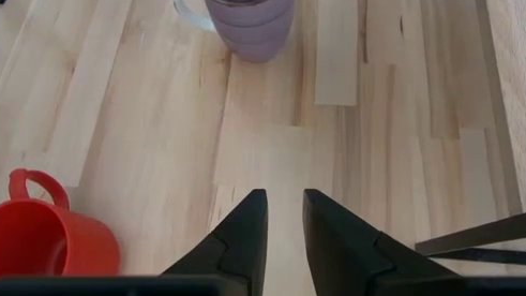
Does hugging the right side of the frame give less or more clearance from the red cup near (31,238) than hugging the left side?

more

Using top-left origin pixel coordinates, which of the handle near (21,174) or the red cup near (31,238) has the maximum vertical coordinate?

the red cup

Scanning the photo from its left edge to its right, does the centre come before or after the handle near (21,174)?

after

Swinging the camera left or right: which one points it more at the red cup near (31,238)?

left

